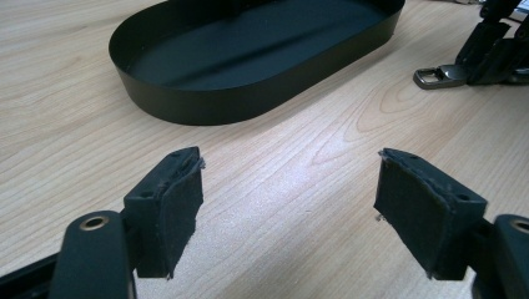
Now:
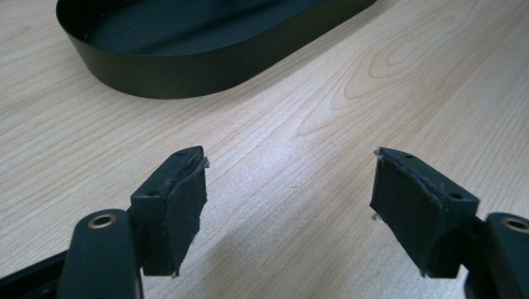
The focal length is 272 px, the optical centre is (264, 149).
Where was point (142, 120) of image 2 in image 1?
[175, 144]
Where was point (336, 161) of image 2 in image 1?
[346, 189]
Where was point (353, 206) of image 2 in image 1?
[361, 231]
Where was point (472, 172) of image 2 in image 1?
hidden
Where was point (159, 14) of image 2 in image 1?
[191, 48]
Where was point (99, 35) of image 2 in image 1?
[139, 66]
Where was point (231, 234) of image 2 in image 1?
[250, 251]
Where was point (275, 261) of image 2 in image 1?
[289, 277]
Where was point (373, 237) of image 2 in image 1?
[379, 261]
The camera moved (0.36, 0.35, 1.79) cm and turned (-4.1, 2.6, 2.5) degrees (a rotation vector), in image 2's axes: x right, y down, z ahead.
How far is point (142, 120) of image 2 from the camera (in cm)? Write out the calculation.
In image 1: (175, 144)
Lens distortion: small
With the camera's turn undone = (175, 144) rotated by (4.1, -2.6, -2.5) degrees = (160, 128)
Parallax in x = 160 - 142 = 18 px
Pixels from centre = 160 - 264 = -104 px
Depth = (focal length × move right - pixels from centre × move ahead) / parallax = (272 × 0.36 - (-104) × 1.79) / 18 = (97.92 - (-186.16)) / 18 = 284.08 / 18 = 15.8 cm
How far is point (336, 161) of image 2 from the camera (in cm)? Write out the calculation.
In image 1: (346, 189)
Lens distortion: small
With the camera's turn undone = (346, 189) rotated by (4.1, -2.6, -2.5) degrees = (333, 166)
Parallax in y = 166 - 161 = 5 px, too small to triangulate
Estimated depth ≈ 14.4 cm
